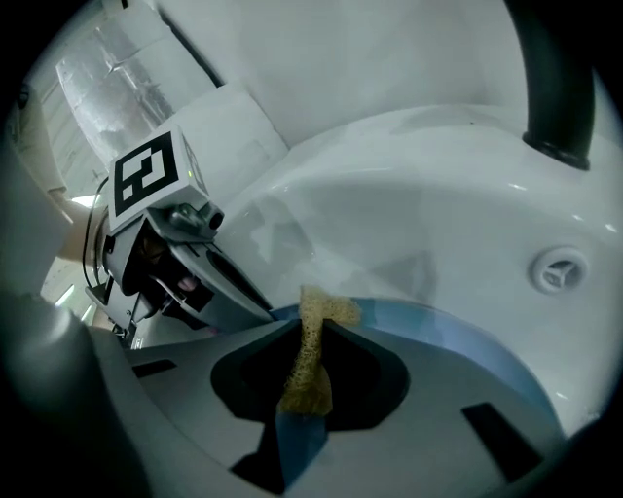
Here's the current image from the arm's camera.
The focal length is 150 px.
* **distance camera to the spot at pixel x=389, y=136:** 96 millimeters
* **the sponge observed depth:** 110 millimeters
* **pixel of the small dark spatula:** not in the image
